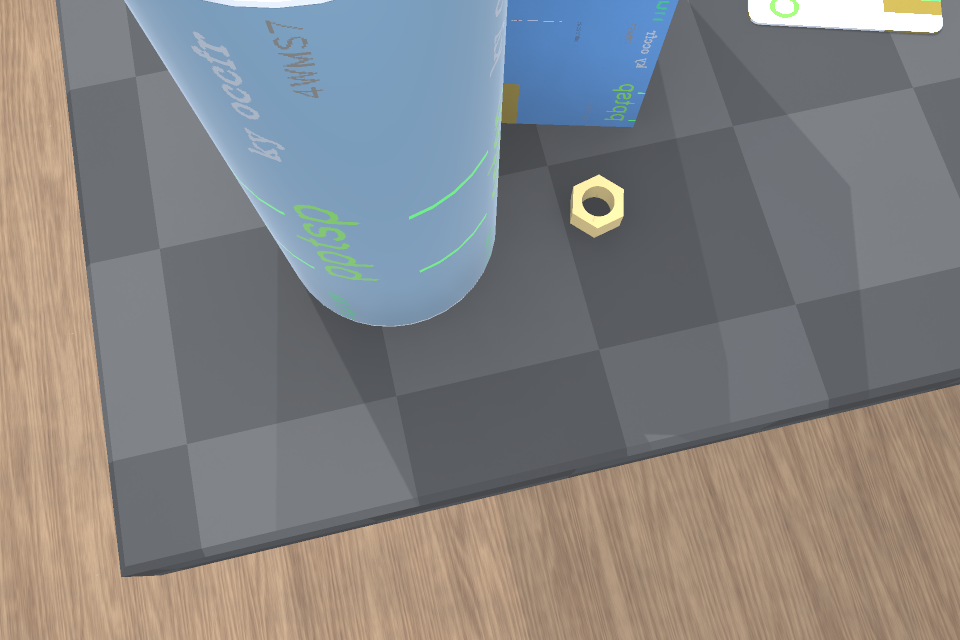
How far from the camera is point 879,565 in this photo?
1093 mm

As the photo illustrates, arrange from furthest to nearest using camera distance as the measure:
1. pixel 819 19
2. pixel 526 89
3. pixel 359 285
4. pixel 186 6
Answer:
pixel 819 19
pixel 526 89
pixel 359 285
pixel 186 6

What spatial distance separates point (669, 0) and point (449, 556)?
0.99m

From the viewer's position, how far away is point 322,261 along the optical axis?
0.17m

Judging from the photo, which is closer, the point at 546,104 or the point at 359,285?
the point at 359,285

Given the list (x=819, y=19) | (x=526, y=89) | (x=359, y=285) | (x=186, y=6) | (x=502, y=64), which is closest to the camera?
(x=186, y=6)

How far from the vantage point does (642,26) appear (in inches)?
7.28

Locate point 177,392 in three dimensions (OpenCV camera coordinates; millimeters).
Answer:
(-74, 18, 208)

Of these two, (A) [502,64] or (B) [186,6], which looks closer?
(B) [186,6]

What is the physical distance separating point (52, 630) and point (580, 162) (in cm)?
110.4

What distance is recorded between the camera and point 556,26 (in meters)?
0.19

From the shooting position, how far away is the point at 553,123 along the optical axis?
227mm

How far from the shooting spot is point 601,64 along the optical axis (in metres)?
0.20

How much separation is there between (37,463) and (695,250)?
113.1cm

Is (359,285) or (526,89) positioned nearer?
(359,285)

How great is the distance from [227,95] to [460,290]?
3.95 inches

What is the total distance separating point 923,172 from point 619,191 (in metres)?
0.08

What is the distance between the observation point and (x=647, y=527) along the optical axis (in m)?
1.10

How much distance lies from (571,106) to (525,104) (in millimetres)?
12

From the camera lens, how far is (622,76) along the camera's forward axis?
20.4 cm

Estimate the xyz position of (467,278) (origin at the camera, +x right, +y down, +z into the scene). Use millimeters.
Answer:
(-3, -10, 200)

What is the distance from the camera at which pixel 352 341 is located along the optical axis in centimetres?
21.2

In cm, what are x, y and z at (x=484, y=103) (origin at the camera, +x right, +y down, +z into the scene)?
(0.1, -3.4, 13.3)
